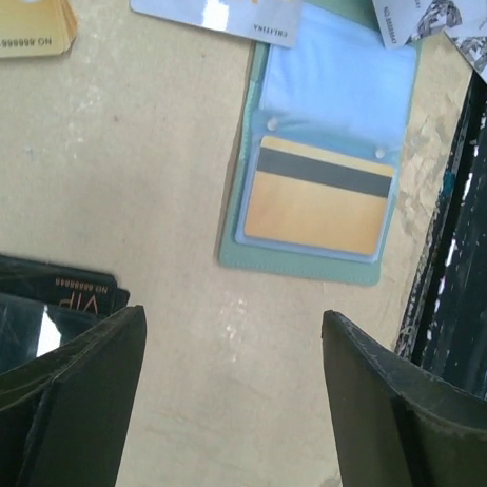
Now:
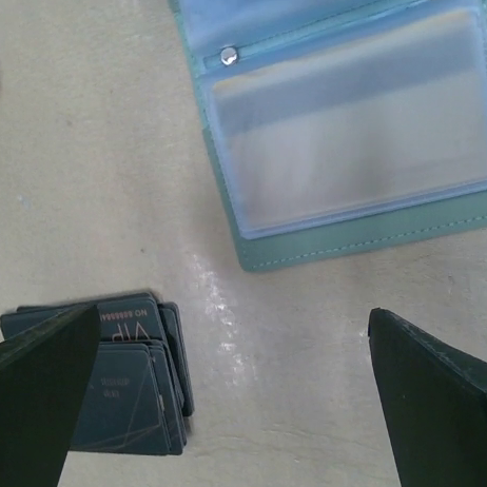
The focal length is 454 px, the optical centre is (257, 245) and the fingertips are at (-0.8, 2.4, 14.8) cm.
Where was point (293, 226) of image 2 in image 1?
[267, 244]
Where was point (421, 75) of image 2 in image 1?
[366, 190]
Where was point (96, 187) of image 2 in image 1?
[111, 176]
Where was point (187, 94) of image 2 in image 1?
[221, 146]
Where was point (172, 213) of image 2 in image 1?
[163, 225]
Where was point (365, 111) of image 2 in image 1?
[336, 194]
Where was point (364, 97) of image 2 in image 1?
[338, 187]
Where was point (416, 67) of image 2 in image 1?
[365, 185]
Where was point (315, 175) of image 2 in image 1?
[296, 218]
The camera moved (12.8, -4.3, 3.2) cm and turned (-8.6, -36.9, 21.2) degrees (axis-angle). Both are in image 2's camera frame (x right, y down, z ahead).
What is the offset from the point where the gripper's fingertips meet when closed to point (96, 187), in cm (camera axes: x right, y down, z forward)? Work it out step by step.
In image 1: (111, 176)
Lens distortion: small
Without the rotation = (111, 176) rotated by (8.6, 36.9, -21.2) degrees = (378, 108)
Parallax in x = 378 - 96 = 282 px
Pixels from centre = 378 - 257 = 121 px
Depth = (focal length · move right - pixels from centre · move ahead) / parallax = (454 · 12.8 - 121 · 3.2) / 282 = (5811.2 - 387.2) / 282 = 5424 / 282 = 19.2 cm
Right of the camera = (x - centre x) · depth / focal length = (96 - 257) · 19.2 / 454 = -6.8 cm
Down from the camera = (y - centre y) · depth / focal length = (187 - 245) · 19.2 / 454 = -2.5 cm
Offset = (right, down, depth) - fingertips = (-6.8, -2.5, 19.2) - (-0.8, 2.4, 14.8) = (-6.0, -4.9, 4.4) cm
Is that point where the fingertips would close? no
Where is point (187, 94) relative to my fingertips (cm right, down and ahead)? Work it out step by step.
In image 1: (221, 146)
Lens distortion: small
Without the rotation = (221, 146) rotated by (8.6, 36.9, -21.2) degrees = (483, 12)
Parallax in x = 483 - 187 = 296 px
Pixels from centre = 483 - 257 = 226 px
Depth = (focal length · move right - pixels from centre · move ahead) / parallax = (454 · 12.8 - 226 · 3.2) / 296 = (5811.2 - 723.2) / 296 = 5088 / 296 = 17.2 cm
Right of the camera = (x - centre x) · depth / focal length = (187 - 257) · 17.2 / 454 = -2.7 cm
Down from the camera = (y - centre y) · depth / focal length = (94 - 245) · 17.2 / 454 = -5.7 cm
Offset = (right, down, depth) - fingertips = (-2.7, -5.7, 17.2) - (-0.8, 2.4, 14.8) = (-1.9, -8.1, 2.4) cm
Is that point where the fingertips would close? no
